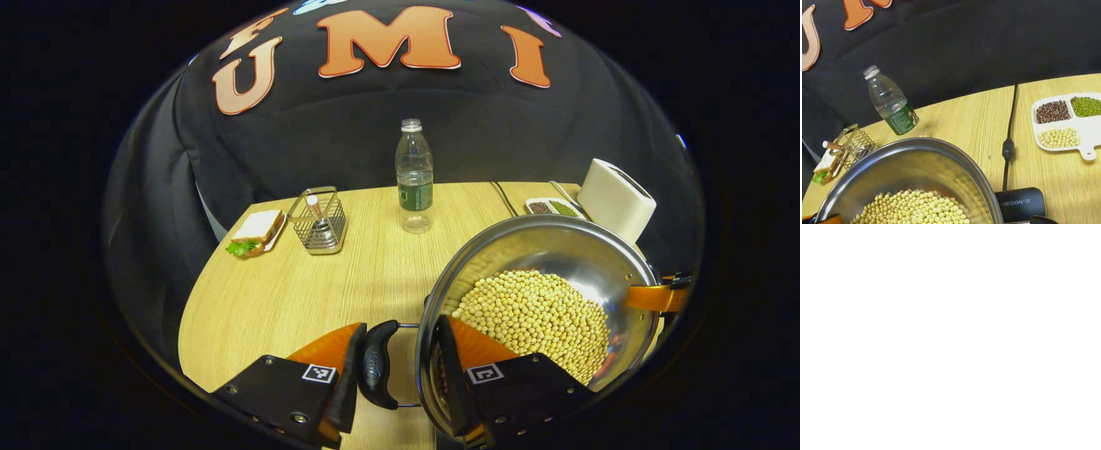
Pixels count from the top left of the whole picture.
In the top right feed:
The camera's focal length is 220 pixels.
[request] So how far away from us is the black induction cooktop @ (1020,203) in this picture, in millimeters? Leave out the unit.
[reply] 199
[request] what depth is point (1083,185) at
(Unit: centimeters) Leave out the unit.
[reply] 21.8
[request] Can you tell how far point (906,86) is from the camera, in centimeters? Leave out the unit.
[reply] 70.3
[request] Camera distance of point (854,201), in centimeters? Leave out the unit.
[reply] 25.2
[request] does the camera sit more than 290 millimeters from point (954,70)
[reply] yes
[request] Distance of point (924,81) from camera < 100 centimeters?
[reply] yes
